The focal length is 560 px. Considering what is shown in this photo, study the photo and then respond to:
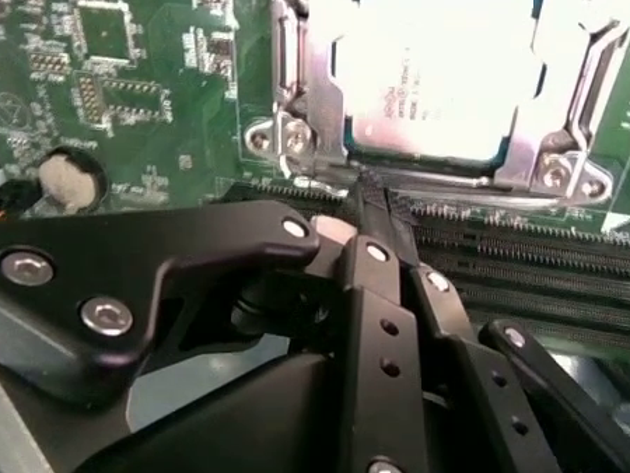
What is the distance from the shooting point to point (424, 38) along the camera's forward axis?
0.428 feet

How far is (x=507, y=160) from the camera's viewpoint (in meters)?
0.143

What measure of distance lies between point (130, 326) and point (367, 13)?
0.094 meters

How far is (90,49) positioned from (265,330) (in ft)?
0.345

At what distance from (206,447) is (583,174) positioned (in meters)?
0.123

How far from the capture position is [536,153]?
0.141 m

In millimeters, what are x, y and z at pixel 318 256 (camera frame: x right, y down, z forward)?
(1, 4, 117)

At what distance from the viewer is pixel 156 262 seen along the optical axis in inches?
3.35

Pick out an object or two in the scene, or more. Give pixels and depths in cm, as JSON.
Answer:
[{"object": "green motherboard", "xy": [123, 74], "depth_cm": 16.4}, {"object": "cpu", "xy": [443, 56], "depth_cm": 13.2}, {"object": "metal-framed socket", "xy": [293, 74], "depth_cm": 14.6}]

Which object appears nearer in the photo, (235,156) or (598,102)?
(598,102)

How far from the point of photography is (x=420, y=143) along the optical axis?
0.477 ft

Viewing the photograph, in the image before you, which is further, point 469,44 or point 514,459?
point 469,44

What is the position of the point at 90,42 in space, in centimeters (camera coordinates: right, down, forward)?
(-6.4, -5.5, 16.1)

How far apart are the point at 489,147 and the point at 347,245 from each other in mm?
51

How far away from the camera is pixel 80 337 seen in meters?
0.067

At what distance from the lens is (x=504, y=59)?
0.129 meters

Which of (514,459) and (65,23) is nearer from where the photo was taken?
(514,459)

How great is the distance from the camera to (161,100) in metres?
0.166
